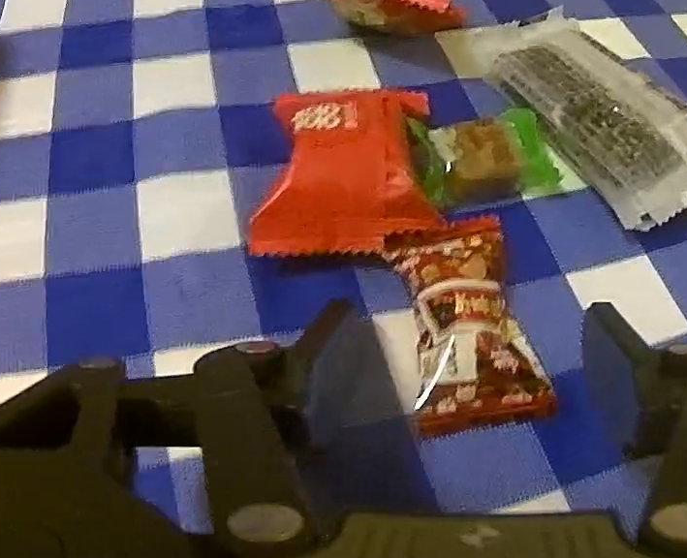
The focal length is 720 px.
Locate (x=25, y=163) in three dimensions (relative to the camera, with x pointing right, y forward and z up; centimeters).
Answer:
(-9.8, 20.4, 3.1)

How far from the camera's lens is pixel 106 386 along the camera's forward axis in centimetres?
9.4

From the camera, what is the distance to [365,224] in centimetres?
17.7

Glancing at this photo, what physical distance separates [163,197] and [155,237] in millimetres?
14

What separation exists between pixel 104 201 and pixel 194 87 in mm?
53

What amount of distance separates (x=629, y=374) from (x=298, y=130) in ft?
0.37

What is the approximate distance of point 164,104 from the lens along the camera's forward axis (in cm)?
22.2

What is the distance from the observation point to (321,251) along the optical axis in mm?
180

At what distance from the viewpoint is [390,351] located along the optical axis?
6.92 inches

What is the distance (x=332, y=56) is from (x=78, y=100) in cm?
8.9

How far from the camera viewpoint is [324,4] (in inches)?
10.12

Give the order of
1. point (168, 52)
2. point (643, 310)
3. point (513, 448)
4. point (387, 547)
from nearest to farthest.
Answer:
point (387, 547), point (513, 448), point (643, 310), point (168, 52)

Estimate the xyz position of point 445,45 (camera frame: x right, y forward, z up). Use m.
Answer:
(0.035, 0.247, 0.083)

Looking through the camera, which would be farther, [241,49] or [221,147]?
[241,49]

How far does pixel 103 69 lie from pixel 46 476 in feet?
0.62

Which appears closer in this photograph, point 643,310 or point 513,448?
point 513,448

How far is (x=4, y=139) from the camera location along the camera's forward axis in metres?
0.21

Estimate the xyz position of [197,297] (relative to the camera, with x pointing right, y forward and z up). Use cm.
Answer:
(-3.7, 18.1, -0.6)

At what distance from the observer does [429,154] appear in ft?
0.64

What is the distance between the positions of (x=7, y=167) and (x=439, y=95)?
142mm

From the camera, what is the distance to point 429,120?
224mm

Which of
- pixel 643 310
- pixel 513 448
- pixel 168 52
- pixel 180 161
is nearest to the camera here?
pixel 513 448

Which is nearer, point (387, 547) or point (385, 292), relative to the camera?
point (387, 547)
